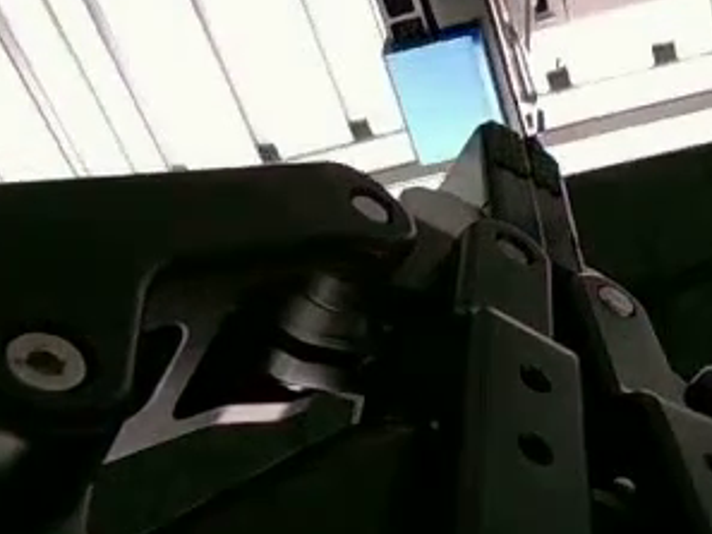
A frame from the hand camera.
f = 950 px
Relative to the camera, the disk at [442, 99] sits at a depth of nineteen centimetres.
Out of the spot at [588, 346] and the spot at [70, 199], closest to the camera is the spot at [70, 199].
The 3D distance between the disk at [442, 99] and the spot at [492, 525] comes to thirteen centimetres.
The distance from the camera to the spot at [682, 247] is one hundred thirty-two centimetres.
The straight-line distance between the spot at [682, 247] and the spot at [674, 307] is ten centimetres.
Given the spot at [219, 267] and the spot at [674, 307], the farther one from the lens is the spot at [674, 307].
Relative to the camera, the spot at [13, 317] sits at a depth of eight centimetres.
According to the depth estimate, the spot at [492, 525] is seven centimetres from the camera.
